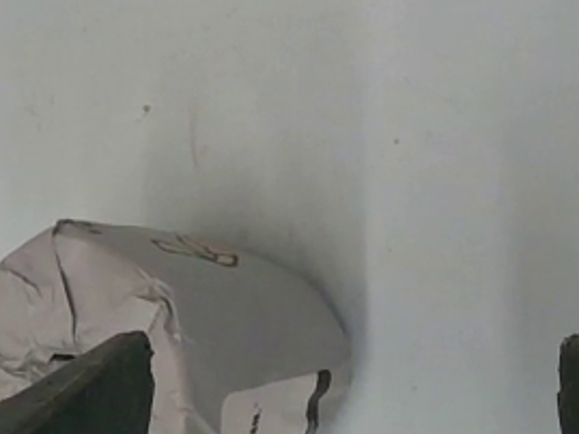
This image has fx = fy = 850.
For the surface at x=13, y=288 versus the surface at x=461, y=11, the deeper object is the surface at x=461, y=11.
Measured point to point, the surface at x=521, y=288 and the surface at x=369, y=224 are 6.7 centimetres apart.
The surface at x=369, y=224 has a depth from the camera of 33.6 centimetres.
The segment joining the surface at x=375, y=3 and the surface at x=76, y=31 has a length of 15.6 centimetres.
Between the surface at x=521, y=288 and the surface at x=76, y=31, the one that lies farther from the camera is the surface at x=76, y=31.
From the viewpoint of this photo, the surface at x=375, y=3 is 34.6 centimetres away.
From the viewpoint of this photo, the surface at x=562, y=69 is 30.7 centimetres away.
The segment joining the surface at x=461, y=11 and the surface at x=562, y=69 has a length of 4.7 centimetres.
